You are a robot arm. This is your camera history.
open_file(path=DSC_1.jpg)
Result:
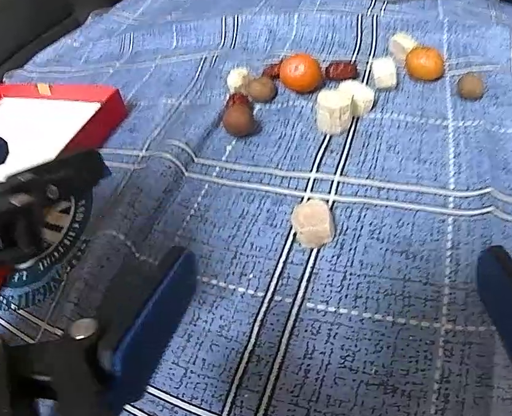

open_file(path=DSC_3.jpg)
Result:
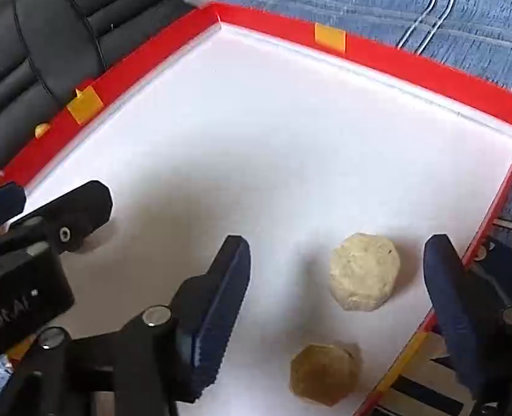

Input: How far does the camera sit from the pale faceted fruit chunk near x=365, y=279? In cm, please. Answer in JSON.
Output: {"estimate_cm": 12.1}
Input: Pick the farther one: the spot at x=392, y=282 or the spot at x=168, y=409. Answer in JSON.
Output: {"estimate": "spot at x=392, y=282"}
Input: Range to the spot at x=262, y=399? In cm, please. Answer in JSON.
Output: {"estimate_cm": 13.1}
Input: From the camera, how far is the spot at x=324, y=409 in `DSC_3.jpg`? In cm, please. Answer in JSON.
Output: {"estimate_cm": 12.2}
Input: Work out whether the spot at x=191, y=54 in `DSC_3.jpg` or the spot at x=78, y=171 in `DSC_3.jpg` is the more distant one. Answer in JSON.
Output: {"estimate": "spot at x=191, y=54 in `DSC_3.jpg`"}
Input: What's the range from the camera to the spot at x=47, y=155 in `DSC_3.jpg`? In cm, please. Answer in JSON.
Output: {"estimate_cm": 23.9}
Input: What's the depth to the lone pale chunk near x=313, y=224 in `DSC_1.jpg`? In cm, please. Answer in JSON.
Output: {"estimate_cm": 19.3}
